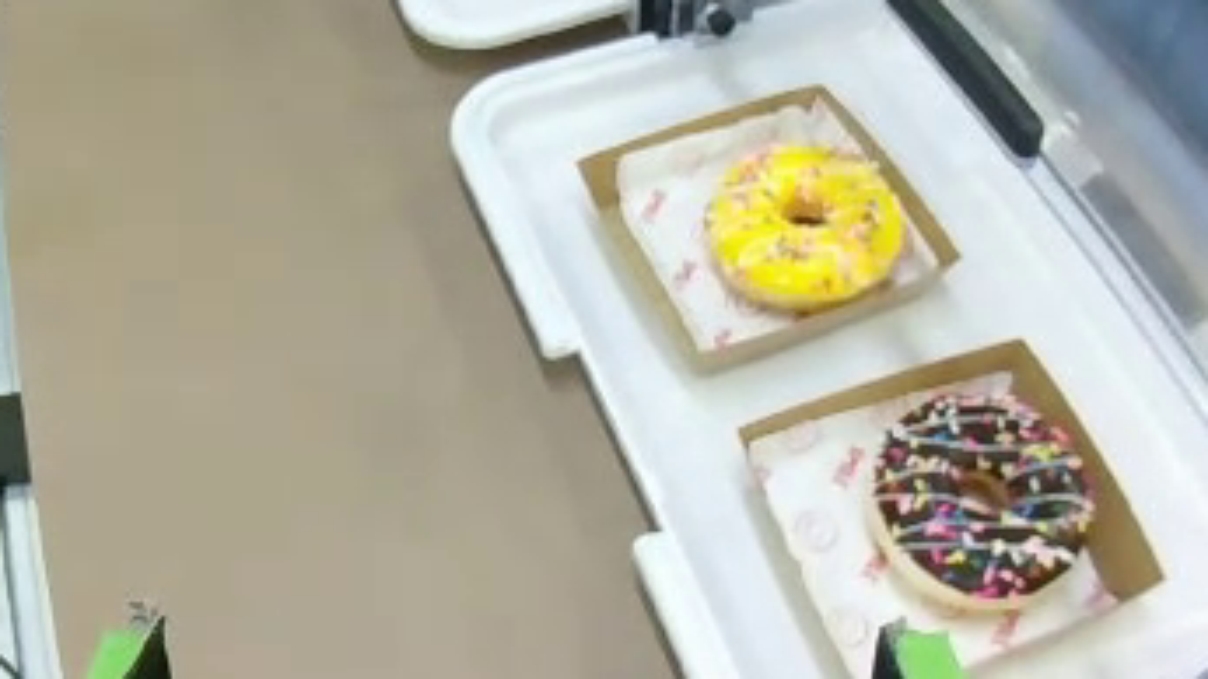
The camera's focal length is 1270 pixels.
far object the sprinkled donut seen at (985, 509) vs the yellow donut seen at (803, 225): the yellow donut
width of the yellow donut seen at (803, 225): 9 centimeters
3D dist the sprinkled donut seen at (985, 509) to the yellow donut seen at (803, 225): 17 centimeters
